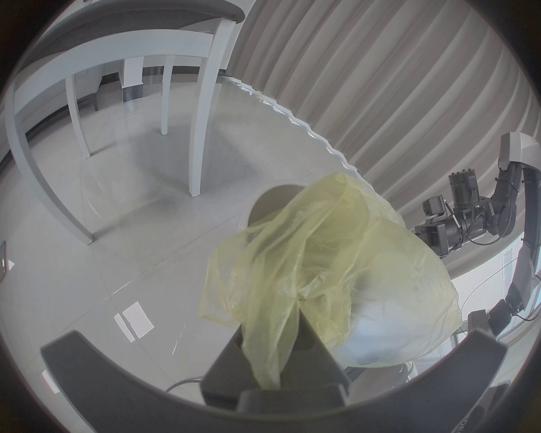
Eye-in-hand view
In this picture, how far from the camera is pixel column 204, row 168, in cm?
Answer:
49.0 centimetres
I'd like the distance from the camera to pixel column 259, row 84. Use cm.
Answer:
123.7 centimetres
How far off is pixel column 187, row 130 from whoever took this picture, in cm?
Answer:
55.9 centimetres
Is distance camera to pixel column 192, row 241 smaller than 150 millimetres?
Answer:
no
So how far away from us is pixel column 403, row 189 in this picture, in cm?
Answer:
92.1 centimetres
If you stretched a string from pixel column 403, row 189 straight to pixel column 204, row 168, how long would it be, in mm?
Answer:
1389 millimetres
